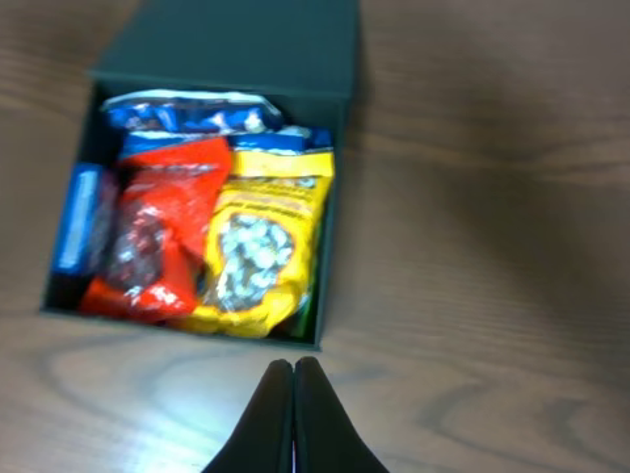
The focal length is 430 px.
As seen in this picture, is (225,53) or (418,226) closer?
(225,53)

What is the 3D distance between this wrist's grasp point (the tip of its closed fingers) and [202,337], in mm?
202

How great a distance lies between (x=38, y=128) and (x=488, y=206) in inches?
16.71

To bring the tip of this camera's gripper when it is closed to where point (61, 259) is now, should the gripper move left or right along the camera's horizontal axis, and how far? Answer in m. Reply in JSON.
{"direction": "left", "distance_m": 0.170}

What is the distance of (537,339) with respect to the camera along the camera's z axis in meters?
0.361

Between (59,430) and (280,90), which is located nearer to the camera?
(280,90)

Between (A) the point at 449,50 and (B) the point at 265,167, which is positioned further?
(A) the point at 449,50

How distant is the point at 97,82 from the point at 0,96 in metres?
0.163

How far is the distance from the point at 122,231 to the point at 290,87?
0.551ft

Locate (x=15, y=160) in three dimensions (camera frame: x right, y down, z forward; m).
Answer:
(-0.285, -0.072, 0.383)

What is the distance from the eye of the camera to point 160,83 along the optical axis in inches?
12.36

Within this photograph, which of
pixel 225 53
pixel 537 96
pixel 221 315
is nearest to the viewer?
pixel 221 315

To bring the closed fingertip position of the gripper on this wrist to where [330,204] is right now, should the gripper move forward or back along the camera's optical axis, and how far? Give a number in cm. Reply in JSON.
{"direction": "forward", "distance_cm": 21.3}

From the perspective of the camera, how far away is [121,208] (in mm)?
320

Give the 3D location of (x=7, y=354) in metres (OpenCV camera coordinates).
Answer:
(-0.267, 0.102, 0.350)

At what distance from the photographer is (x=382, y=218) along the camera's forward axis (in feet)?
1.241

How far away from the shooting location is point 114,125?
330mm

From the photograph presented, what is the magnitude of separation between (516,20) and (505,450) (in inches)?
15.16

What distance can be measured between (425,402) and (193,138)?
0.281 metres

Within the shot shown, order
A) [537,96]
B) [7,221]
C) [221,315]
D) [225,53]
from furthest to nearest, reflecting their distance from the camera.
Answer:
[537,96] → [7,221] → [225,53] → [221,315]

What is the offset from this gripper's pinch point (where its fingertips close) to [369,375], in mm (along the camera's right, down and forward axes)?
(50, 79, 258)

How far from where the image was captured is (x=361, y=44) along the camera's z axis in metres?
0.411

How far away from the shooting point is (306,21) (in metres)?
0.374

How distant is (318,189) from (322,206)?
0.55 inches

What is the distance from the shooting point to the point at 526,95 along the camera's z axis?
1.320 ft

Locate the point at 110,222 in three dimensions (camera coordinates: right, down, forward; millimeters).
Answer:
(-156, -11, 314)

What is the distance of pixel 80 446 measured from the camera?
13.29 inches
